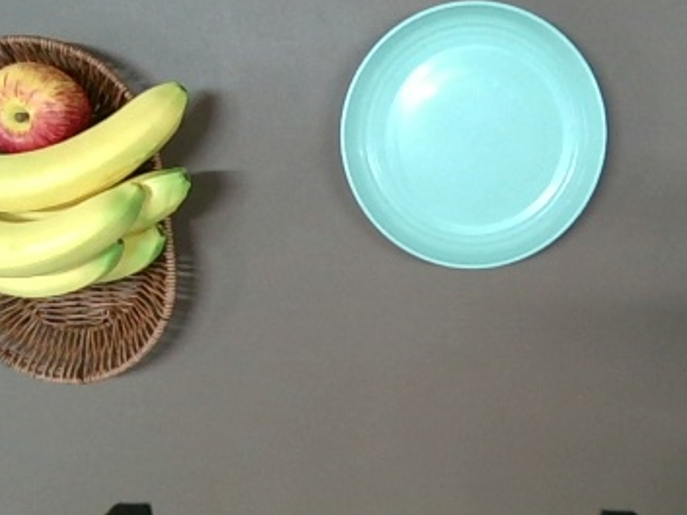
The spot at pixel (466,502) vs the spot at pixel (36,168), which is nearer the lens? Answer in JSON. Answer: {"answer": "spot at pixel (36,168)"}
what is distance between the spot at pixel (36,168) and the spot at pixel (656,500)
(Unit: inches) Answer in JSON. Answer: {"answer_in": 22.0}
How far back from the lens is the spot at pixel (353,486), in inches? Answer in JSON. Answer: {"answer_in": 26.2}
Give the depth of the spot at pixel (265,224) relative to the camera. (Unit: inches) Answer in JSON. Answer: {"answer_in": 24.8}
